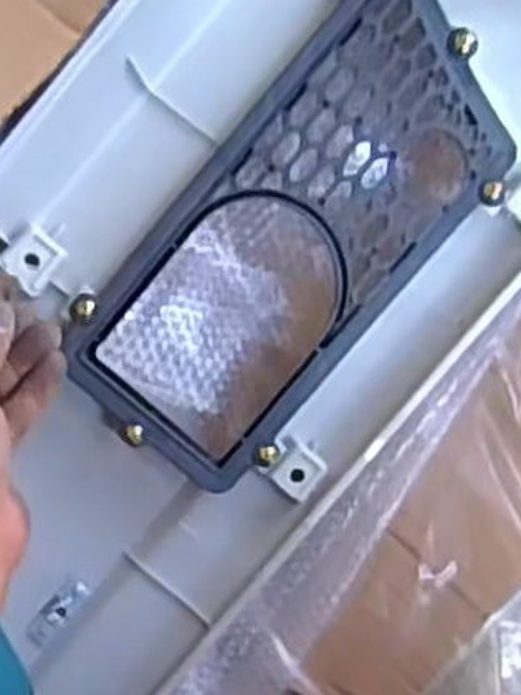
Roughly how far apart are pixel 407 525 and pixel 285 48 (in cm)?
26.7

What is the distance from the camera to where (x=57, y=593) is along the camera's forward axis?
2.046 feet

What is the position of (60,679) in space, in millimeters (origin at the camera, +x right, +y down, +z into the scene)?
(-115, 190, 620)

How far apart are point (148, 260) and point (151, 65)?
0.103m

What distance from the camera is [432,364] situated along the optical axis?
61.8 centimetres

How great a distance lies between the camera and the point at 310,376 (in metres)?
0.594

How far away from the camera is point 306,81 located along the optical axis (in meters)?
0.592

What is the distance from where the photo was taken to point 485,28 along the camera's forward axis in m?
0.642

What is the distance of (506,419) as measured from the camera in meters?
0.660

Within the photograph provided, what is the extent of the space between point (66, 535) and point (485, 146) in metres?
0.312

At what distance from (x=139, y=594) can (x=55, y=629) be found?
0.053 meters

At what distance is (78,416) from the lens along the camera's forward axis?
2.047ft

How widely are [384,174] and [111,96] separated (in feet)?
0.487

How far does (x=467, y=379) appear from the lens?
0.631 metres

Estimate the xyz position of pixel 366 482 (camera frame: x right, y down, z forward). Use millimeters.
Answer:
(61, 77, 634)

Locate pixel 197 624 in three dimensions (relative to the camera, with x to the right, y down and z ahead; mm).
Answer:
(-36, 156, 615)

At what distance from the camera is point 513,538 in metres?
0.632

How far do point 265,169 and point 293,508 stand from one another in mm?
183
